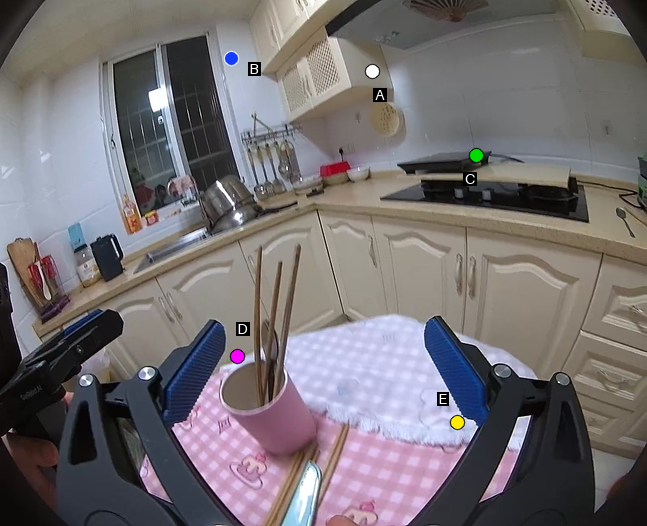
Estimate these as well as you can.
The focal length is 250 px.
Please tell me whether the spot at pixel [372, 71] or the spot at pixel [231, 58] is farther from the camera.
spot at pixel [231, 58]
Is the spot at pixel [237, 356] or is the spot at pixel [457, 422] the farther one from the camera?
spot at pixel [237, 356]
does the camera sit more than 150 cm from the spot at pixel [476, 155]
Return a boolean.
false
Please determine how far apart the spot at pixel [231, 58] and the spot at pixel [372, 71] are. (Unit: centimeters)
106.2
